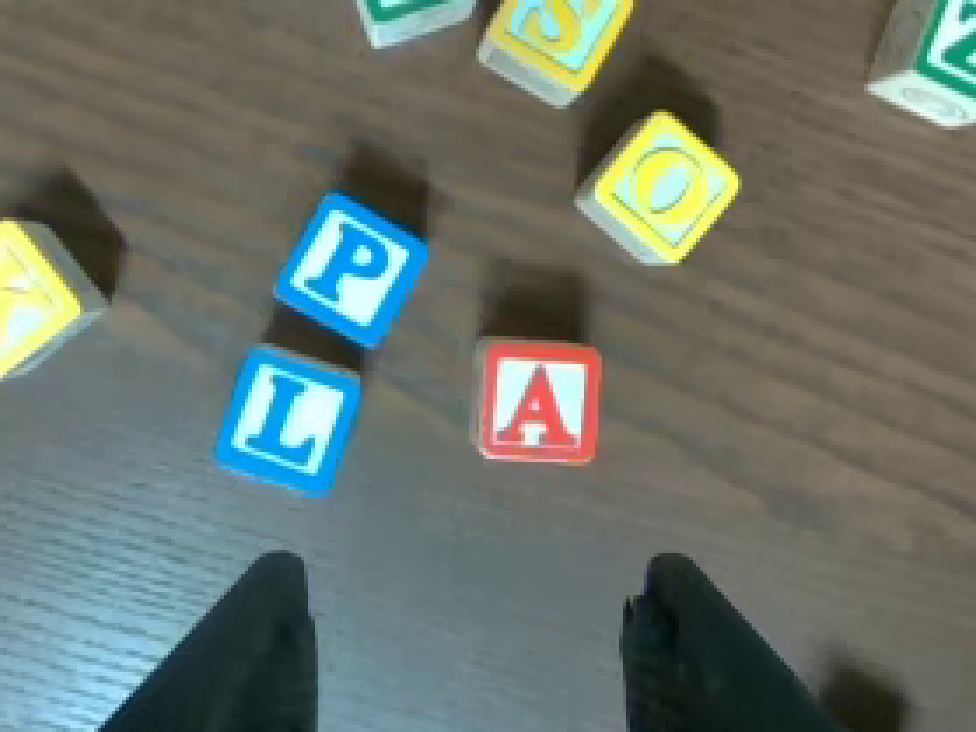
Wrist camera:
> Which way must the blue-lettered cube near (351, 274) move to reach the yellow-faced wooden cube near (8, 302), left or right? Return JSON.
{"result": "left"}
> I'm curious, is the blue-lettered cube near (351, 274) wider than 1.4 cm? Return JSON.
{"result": true}
